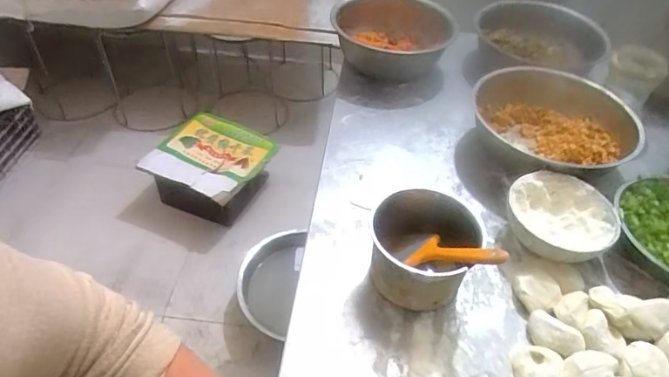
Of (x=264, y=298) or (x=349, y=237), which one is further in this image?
(x=264, y=298)

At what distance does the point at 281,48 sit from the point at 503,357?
191.9cm

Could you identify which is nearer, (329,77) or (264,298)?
(264,298)

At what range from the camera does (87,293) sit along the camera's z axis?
0.338 m

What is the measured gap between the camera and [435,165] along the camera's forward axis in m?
0.795

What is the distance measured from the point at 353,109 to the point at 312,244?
314 mm

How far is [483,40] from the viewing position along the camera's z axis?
3.196 ft

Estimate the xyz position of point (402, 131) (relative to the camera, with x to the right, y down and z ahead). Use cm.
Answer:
(11.9, -10.0, 85.4)

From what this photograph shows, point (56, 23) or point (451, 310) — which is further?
point (56, 23)

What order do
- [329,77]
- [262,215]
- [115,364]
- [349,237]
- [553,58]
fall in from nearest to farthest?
[115,364]
[349,237]
[553,58]
[262,215]
[329,77]

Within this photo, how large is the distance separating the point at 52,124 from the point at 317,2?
1.185 meters

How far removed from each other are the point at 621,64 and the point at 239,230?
117.0cm

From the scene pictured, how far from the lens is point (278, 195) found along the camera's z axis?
1684 mm

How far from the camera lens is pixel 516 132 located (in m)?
0.860

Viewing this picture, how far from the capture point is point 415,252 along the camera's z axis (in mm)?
603

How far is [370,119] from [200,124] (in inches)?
38.19

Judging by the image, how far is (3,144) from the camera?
5.666 feet

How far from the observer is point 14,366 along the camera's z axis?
24.6 cm

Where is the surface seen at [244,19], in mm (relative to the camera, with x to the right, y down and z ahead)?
(-325, -608, 1765)

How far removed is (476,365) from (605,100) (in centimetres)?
54.6

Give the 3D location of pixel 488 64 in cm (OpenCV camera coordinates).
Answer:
(30.3, -24.5, 96.4)

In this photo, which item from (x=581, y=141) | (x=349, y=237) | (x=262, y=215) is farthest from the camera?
(x=262, y=215)

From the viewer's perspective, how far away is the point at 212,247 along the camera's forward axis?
5.157 feet
